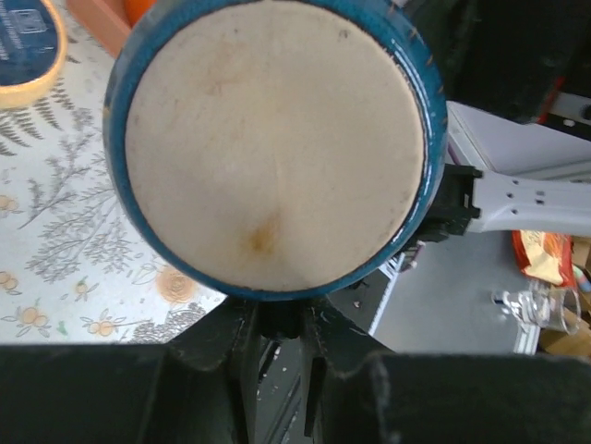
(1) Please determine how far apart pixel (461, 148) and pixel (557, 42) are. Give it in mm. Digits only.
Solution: 613
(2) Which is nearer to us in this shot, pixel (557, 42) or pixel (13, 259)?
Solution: pixel (557, 42)
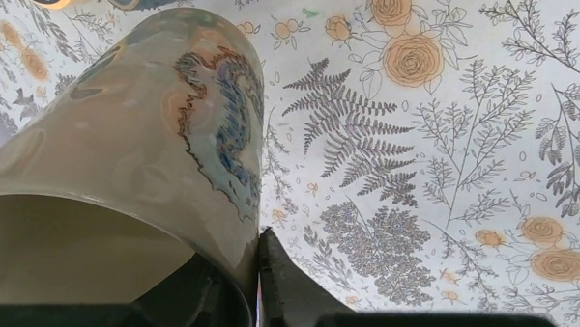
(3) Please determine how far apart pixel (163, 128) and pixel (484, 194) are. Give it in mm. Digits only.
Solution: 306
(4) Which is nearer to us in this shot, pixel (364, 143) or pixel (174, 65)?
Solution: pixel (174, 65)
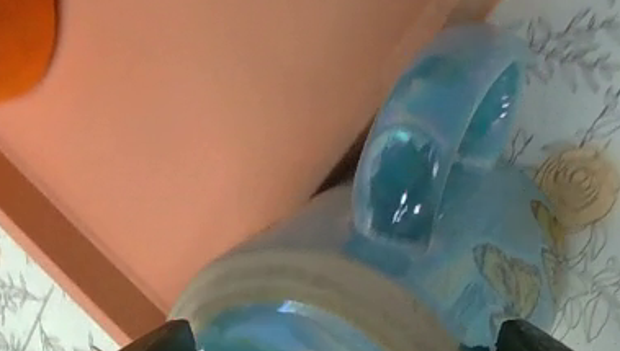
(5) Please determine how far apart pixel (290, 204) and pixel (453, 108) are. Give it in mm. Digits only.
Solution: 122
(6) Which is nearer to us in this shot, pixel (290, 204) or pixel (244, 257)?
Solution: pixel (244, 257)
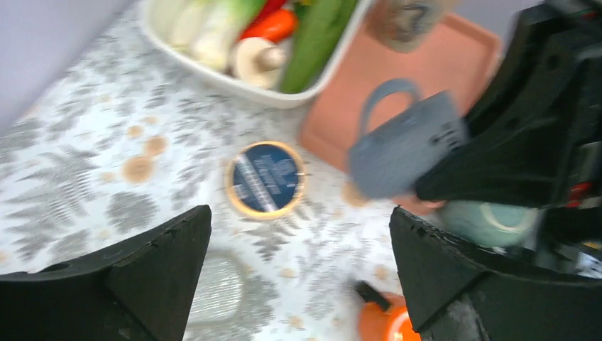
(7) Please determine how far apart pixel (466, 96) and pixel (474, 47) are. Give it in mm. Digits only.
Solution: 104
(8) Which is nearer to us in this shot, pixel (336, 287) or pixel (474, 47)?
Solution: pixel (336, 287)
